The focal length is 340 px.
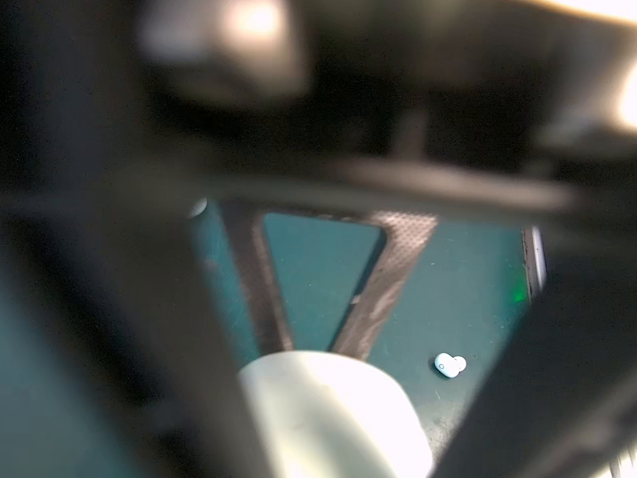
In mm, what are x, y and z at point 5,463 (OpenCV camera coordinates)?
(-214, 144, 226)

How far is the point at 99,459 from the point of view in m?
0.231

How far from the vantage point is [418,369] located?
28.5 cm

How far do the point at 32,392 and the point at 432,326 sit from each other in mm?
330

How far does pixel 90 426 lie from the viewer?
0.244 m

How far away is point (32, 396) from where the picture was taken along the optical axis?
0.254m

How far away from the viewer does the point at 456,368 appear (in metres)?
0.286

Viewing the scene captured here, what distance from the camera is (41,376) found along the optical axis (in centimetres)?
26.2

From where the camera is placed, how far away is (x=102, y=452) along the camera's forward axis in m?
0.233

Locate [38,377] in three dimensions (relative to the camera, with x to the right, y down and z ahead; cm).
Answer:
(-21.6, 10.1, 26.2)

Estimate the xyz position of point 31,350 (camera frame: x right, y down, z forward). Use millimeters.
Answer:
(-231, 84, 275)

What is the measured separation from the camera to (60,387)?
0.258 meters

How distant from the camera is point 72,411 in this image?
0.249 meters
